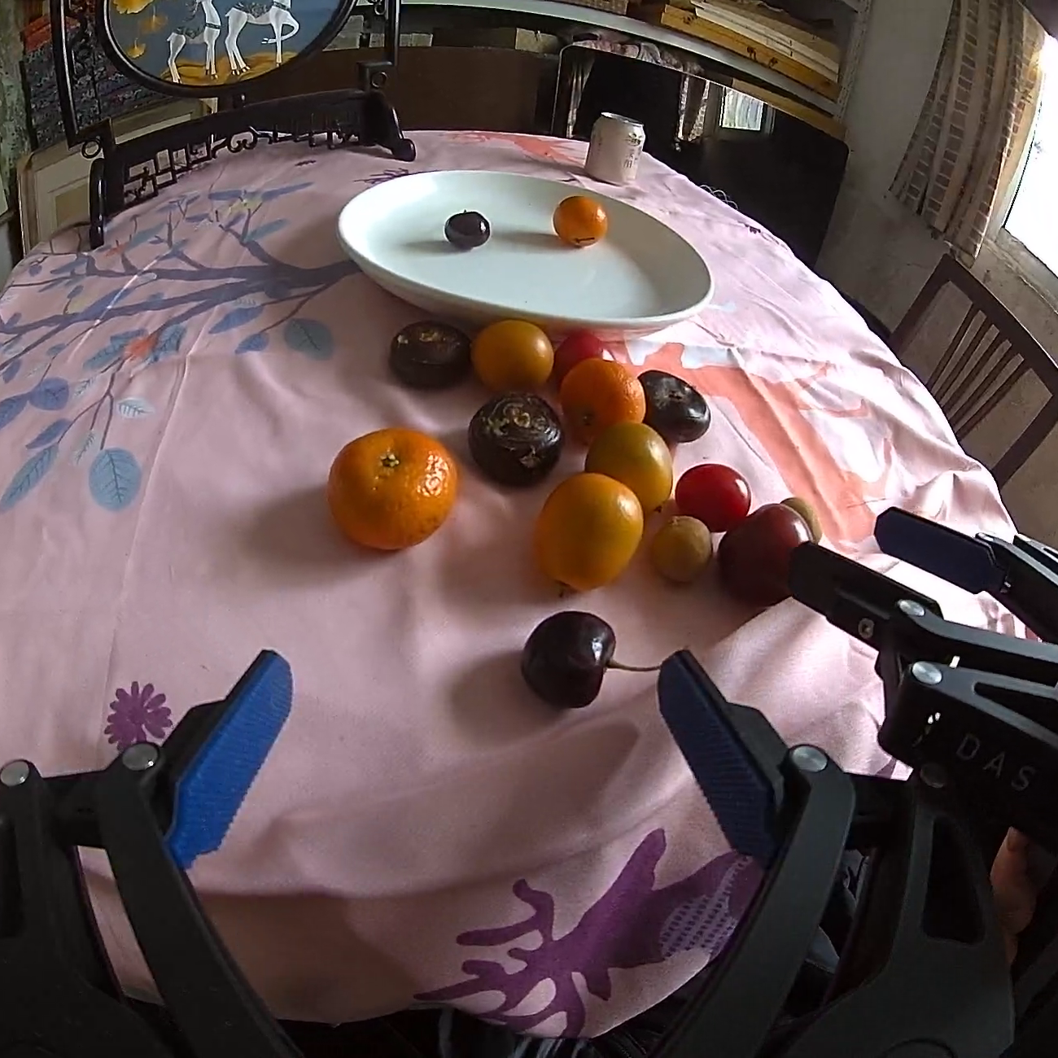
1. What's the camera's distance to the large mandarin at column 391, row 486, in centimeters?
16 cm.
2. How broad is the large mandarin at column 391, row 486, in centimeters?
4 cm.
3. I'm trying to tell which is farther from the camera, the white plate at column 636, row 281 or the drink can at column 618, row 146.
The drink can.
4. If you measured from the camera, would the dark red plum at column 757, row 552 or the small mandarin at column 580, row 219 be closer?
The dark red plum.
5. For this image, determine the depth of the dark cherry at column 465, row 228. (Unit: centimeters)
30 cm.
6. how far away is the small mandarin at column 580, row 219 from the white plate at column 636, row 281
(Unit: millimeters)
61 mm.
